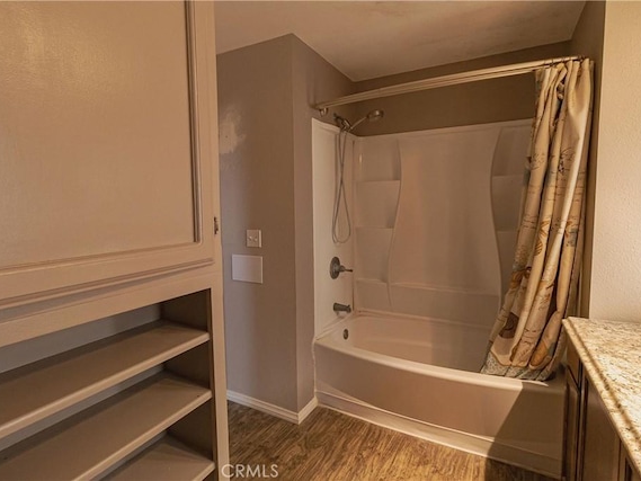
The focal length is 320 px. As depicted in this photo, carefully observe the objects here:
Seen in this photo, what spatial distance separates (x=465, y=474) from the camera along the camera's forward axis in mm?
1633

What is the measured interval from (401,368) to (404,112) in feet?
6.48

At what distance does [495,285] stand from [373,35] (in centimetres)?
192

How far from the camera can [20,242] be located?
620mm

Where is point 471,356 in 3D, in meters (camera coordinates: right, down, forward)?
(1.15, 0.88, 2.39)

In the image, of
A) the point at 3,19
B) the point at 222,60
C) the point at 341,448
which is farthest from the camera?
the point at 222,60

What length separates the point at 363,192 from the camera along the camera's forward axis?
2.81 meters

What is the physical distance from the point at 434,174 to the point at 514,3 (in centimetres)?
113

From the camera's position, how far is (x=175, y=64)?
0.89m

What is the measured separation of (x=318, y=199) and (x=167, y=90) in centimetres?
149

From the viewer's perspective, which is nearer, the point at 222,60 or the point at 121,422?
the point at 121,422

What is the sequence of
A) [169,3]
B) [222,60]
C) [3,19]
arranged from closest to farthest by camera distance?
1. [3,19]
2. [169,3]
3. [222,60]

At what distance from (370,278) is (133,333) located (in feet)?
6.77

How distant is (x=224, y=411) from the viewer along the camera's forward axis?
112 centimetres

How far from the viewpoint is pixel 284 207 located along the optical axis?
2073 mm

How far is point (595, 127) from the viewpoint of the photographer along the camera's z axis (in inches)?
55.7

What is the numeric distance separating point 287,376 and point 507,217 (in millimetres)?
1934

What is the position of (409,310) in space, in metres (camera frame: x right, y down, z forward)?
(0.76, 0.59, 2.67)

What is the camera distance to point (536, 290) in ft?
5.18

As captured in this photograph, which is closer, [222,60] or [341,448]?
[341,448]

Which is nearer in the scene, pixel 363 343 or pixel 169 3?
pixel 169 3

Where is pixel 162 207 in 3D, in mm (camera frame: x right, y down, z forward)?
(-420, -88, 878)

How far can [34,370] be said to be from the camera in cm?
83
